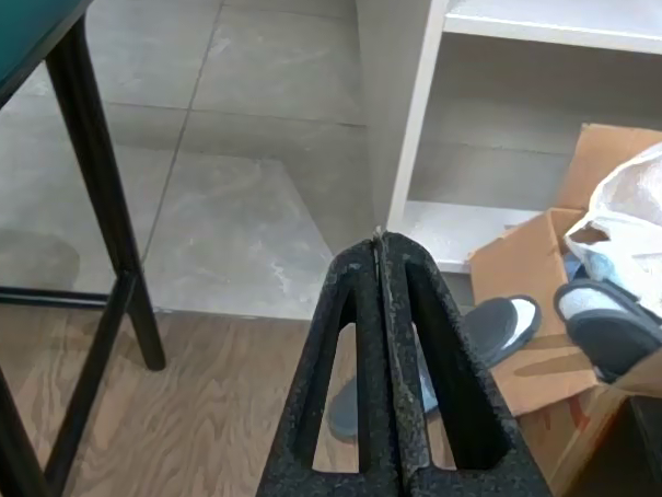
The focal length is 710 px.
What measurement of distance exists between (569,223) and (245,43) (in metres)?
1.06

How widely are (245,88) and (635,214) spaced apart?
0.95m

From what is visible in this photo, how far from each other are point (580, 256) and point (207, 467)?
1.647 feet

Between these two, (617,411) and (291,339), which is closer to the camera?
(617,411)

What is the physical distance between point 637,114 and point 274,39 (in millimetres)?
905

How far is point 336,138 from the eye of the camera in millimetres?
1429

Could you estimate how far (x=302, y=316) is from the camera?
1.02 metres

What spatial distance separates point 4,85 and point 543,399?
0.56 meters

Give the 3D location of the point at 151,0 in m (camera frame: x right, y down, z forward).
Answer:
(-0.468, -0.645, 1.860)

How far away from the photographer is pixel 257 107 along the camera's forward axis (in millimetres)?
1492

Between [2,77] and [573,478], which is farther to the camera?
[573,478]

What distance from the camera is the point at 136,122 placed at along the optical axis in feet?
4.59

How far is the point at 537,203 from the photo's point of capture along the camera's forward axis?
3.714ft

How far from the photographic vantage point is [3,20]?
1.233 ft

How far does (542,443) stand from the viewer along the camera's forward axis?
0.80m

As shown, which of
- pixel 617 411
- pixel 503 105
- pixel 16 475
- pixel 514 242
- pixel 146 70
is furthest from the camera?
pixel 146 70

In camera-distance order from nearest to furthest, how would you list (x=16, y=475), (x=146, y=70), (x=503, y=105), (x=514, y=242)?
1. (x=16, y=475)
2. (x=514, y=242)
3. (x=503, y=105)
4. (x=146, y=70)

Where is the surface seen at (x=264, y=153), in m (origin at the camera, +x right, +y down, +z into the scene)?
(-0.127, -0.179, 1.353)

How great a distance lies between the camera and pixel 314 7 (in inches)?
76.35

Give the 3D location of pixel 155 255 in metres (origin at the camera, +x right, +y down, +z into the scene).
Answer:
(-0.273, 0.012, 1.097)

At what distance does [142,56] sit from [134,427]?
3.356 ft

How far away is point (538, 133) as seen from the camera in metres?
1.23

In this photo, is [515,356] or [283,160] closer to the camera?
[515,356]
